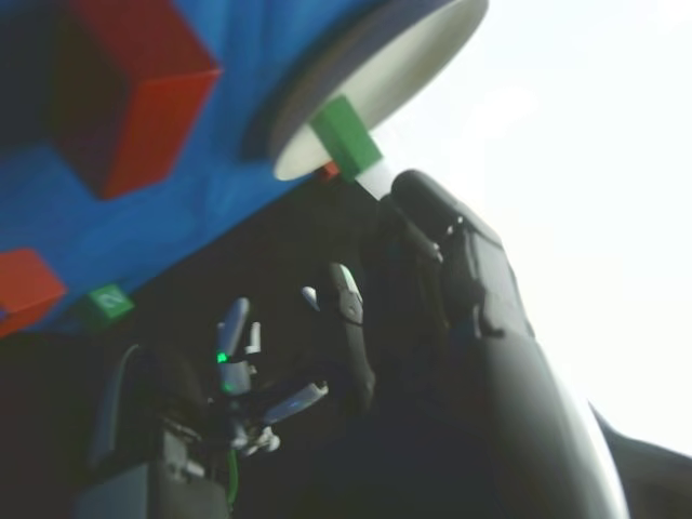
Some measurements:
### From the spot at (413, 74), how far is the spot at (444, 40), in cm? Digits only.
4.3

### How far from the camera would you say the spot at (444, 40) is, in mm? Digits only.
297

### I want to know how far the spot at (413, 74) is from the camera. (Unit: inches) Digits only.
13.1

